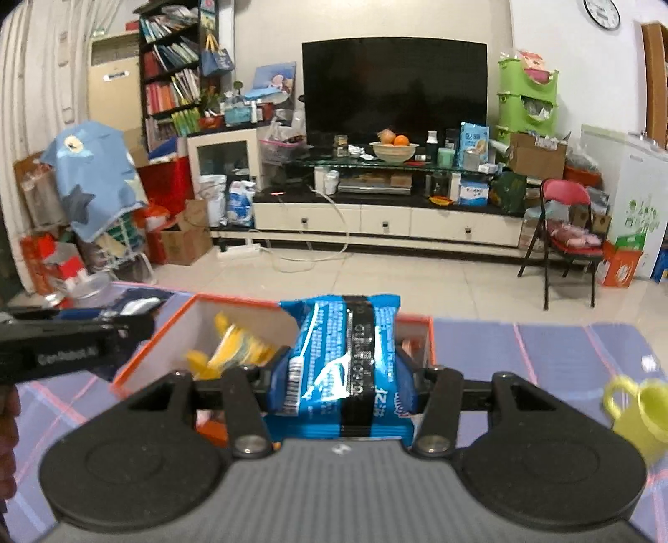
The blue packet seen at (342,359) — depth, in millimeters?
126 mm

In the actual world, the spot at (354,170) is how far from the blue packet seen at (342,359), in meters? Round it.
1.56 m

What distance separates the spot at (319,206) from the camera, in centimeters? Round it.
152 cm

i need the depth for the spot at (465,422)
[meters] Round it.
0.31 m

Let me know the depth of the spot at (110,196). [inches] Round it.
42 in

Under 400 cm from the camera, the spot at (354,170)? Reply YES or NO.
YES

